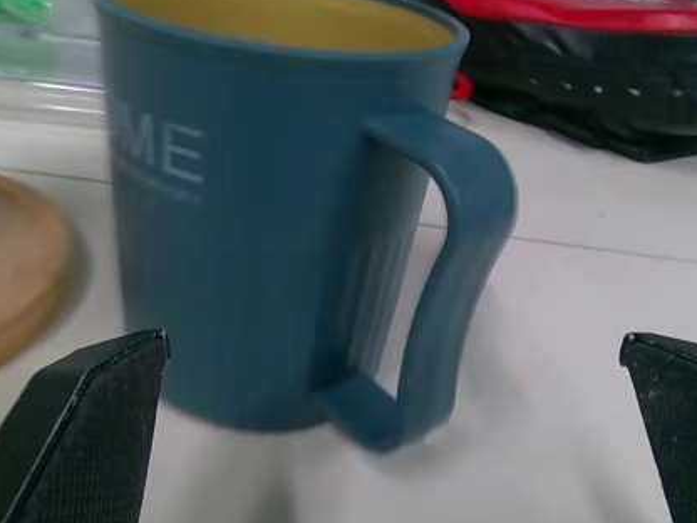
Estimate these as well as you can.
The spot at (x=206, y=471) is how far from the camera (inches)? 5.9 inches.
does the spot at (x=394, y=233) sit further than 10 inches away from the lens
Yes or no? No.
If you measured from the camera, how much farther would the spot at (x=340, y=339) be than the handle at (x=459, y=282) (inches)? 1.1 inches.
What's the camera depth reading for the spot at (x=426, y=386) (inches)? 5.5 inches.
